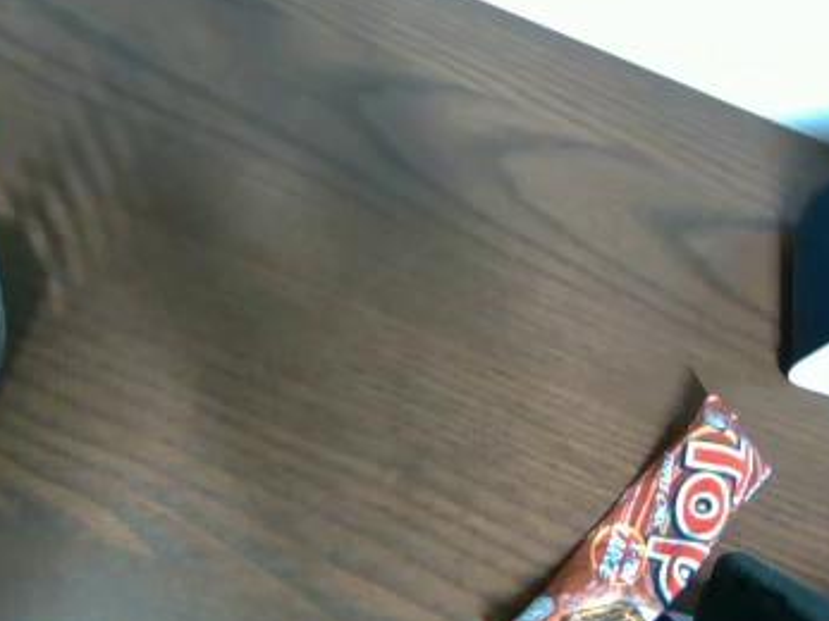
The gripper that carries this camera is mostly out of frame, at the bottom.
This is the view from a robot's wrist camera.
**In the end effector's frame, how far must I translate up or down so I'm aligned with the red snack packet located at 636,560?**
It's 17.6 cm down.

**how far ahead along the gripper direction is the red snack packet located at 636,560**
Around 19.3 cm to go.

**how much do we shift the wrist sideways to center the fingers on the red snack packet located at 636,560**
13.9 cm to the right, approximately.

